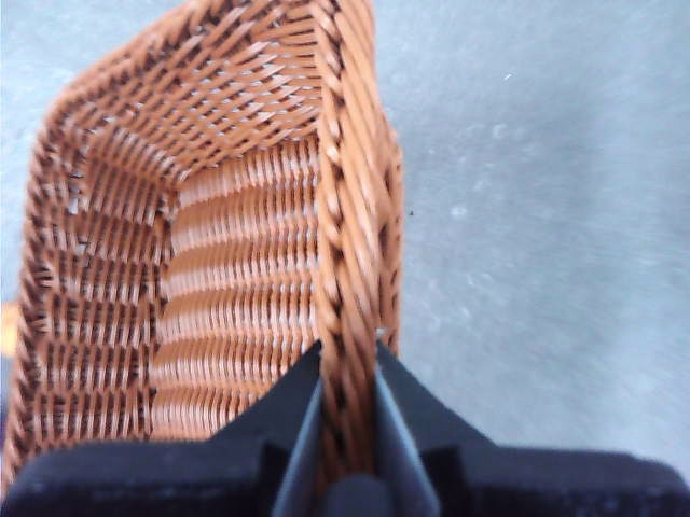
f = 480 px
Please report the distance between the lens and the spot at pixel <45, 72>. I need it in mm. A rough figure will do. -> 559mm
the spot at pixel <281, 289> further from lens than the spot at pixel <473, 111>
(Y/N) -> N
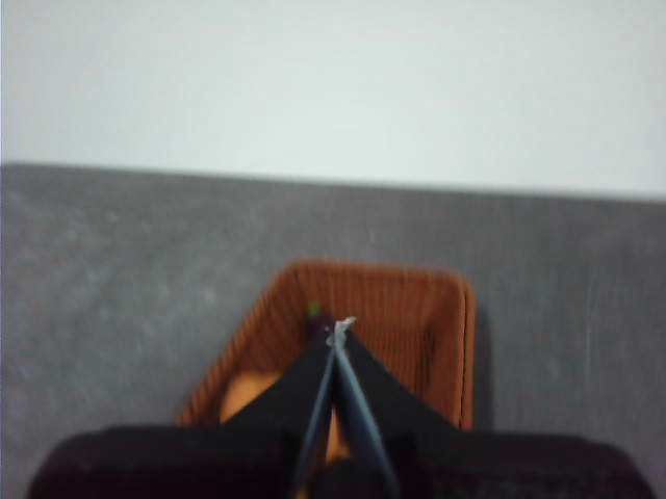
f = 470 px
Please report the distance between the lens and the spot at pixel <79, 333>. I need it in mm. A rough figure will do. -> 500mm
the spot at pixel <193, 158> further from lens than the spot at pixel <316, 438>
(Y/N) -> Y
